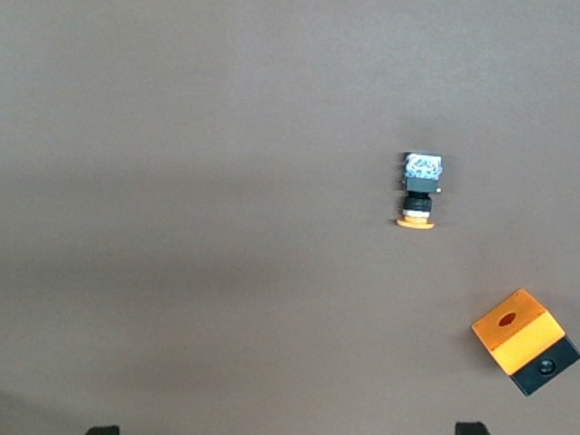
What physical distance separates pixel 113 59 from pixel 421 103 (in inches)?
12.48

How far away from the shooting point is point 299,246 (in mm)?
617

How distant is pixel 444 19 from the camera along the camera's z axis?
1.850 ft

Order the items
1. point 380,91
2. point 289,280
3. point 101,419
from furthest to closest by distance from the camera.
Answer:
point 101,419 > point 289,280 > point 380,91

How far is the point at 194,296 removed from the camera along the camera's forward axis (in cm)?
63.4

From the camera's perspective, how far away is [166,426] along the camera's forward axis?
0.667m

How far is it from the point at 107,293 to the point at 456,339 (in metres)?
0.393

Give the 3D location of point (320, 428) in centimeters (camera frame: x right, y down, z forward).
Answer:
(3.6, 24.8, 66.0)

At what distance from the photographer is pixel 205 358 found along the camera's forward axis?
0.648m

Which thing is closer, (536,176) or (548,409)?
(536,176)

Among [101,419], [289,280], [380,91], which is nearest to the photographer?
[380,91]

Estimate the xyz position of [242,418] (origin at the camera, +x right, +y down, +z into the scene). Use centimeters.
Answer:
(-5.5, 23.5, 66.2)

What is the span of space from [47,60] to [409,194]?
0.394 metres

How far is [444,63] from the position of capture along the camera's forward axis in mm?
572

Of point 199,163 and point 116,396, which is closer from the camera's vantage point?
point 199,163

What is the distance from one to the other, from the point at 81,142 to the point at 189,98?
12.4 centimetres

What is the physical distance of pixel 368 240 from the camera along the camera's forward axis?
2.009ft

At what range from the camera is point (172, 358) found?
2.130ft

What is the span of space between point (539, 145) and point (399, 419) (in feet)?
1.143

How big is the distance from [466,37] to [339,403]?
42.6 cm

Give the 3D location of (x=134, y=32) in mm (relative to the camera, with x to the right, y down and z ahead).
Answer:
(-156, -185, 582)

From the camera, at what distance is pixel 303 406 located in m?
0.655

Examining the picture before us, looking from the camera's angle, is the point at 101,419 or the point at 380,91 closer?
the point at 380,91
